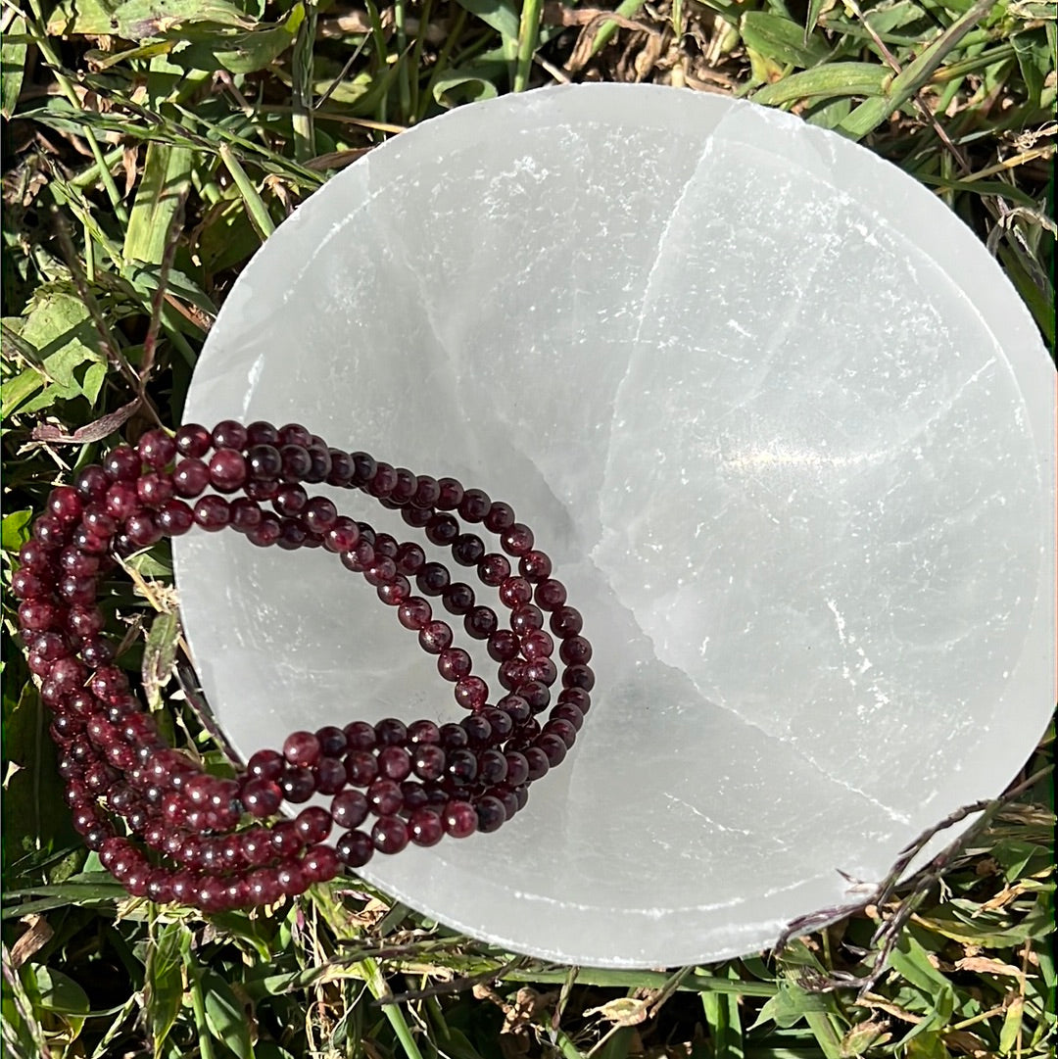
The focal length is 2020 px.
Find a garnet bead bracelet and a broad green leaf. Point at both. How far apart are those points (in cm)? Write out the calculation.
Garnet bead bracelet: pixel (329, 763), depth ≈ 23.7 cm
Broad green leaf: pixel (825, 82), depth ≈ 28.3 cm
Offset in the image plane ≈ 11.1 cm
Depth offset = 28.3 - 23.7 = 4.6 cm
Distance = √(offset in the image plane² + depth offset²) = √(11.1² + 4.6²) = 12.0 cm
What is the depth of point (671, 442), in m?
0.29
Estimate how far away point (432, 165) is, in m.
0.26
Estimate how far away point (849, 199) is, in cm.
26.1
